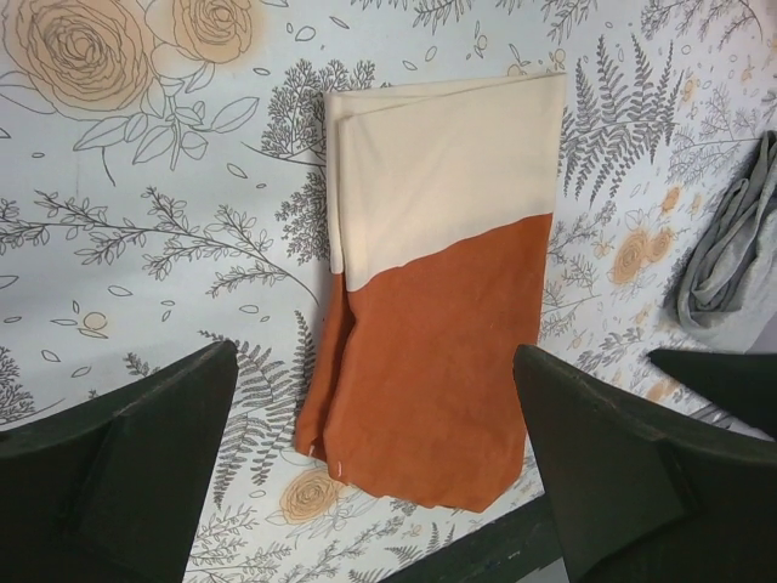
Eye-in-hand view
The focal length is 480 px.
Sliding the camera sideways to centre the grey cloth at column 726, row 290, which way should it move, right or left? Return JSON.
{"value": "right"}

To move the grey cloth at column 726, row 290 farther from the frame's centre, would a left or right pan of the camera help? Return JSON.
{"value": "left"}

